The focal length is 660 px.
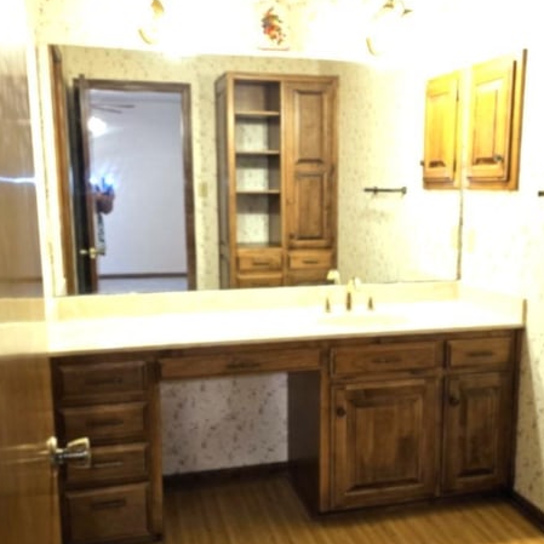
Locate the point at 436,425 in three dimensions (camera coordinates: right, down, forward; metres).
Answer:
(0.70, 0.66, 2.76)

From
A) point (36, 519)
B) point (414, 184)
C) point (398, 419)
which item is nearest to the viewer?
point (36, 519)

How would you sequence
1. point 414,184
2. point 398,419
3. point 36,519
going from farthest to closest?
1. point 414,184
2. point 398,419
3. point 36,519

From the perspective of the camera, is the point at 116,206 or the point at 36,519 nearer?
the point at 36,519

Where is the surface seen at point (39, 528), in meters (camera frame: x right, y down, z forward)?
(-0.36, 0.40, 1.04)

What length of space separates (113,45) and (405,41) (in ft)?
4.37

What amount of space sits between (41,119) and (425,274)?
1.90 m

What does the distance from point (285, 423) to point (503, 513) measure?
1081mm

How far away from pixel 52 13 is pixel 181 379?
158 centimetres

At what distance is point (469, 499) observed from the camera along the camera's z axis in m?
2.90

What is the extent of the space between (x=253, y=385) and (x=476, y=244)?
4.18 ft

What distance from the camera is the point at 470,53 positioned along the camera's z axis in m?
3.10

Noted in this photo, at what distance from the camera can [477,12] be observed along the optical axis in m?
3.06

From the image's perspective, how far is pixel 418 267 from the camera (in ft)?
10.9

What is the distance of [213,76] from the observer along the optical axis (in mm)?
2974

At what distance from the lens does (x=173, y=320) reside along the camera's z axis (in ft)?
9.40

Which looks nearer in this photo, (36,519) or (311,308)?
(36,519)

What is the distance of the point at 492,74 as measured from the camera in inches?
114

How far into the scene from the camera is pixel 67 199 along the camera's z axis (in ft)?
9.51

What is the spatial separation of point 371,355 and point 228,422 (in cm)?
87

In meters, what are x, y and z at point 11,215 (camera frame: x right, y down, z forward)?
(-0.35, -0.08, 0.92)

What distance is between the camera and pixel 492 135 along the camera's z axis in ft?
9.59
